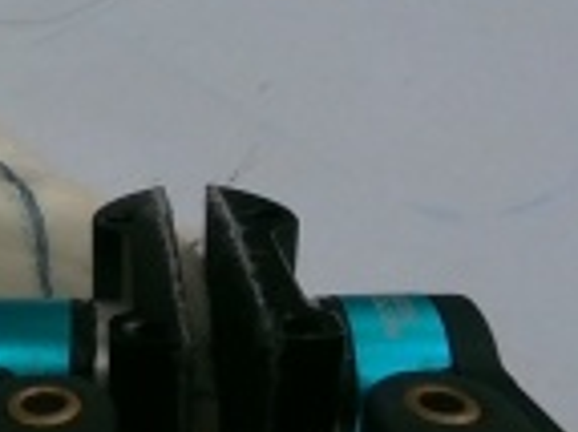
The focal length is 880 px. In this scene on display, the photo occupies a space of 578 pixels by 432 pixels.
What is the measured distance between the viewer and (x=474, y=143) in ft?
0.792

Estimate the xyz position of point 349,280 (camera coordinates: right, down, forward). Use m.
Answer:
(0.012, 0.014, 0.201)

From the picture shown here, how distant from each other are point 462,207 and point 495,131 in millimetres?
33

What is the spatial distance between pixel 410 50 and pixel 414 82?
0.015m

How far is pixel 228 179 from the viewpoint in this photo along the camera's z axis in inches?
8.50

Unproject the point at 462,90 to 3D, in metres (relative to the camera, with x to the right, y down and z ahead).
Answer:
(0.045, -0.034, 0.256)

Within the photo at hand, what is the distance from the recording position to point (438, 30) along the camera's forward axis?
0.275m

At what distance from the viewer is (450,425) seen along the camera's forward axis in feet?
0.220

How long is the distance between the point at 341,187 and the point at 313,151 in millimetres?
14

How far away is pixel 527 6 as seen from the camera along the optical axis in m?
0.292

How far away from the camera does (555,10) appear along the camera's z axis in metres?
0.292

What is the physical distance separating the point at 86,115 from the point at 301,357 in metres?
0.162

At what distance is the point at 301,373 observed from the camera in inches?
2.94

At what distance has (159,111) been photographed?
9.00 inches

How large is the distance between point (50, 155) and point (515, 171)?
0.379 feet

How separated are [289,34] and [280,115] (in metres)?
0.037

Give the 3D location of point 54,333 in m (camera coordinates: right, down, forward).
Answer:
(-0.021, 0.010, 0.076)

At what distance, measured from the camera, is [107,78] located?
234mm
